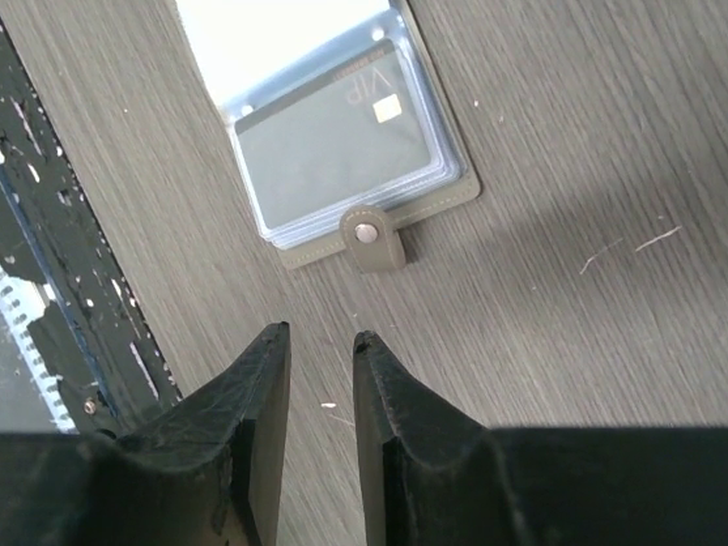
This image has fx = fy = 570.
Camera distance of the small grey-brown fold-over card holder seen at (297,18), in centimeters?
23.7

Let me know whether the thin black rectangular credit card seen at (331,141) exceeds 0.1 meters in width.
no

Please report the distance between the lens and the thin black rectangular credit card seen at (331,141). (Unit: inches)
9.5

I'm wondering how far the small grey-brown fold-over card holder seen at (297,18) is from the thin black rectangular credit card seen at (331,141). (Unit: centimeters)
5.3

